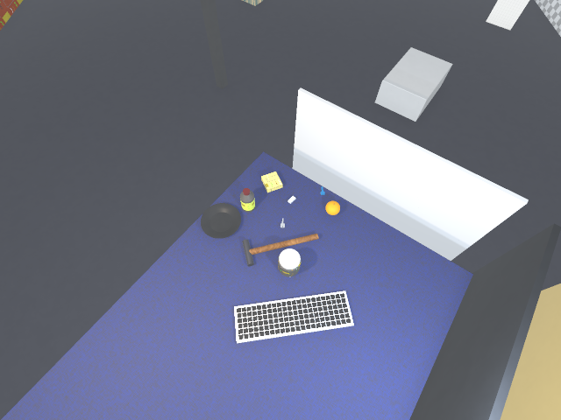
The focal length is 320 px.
Prompt: Please tell me the depth of the box near [272, 182] as seen from the camera. (Unit: cm) Round it. Don't use digits.
Response: one hundred forty-seven centimetres

Prompt: Tell me the distance from the viewpoint to the hammer near [273, 246]. (Unit: cm) Round it. Don't use digits.
Response: one hundred thirty-two centimetres

Prompt: Based on this photo, what's the distance between the spot at pixel [217, 181] and the hammer near [273, 246], in cm? Round it. Don't use digits.
Response: one hundred eleven centimetres

Prompt: How distant is the bottle near [247, 200] from the keyboard near [292, 317], in cm? Round it. Don't use digits.
Response: fifty centimetres

Prompt: Which of the bottle near [247, 200] and the spot at pixel [272, 333] is at the greater distance from the camera?
Response: the bottle near [247, 200]

Prompt: How far from the camera would you say the keyboard near [292, 317] is, in cm? Round it. Don't use digits.
Response: one hundred nineteen centimetres

Prompt: The spot at pixel [280, 271] or the spot at pixel [217, 181]: which one is farther away from the camera?
Response: the spot at pixel [217, 181]

Prompt: How much extra depth does the spot at pixel [225, 182] have over the spot at pixel [280, 181], in cm? Round it. Don't use digits.
Response: eighty centimetres

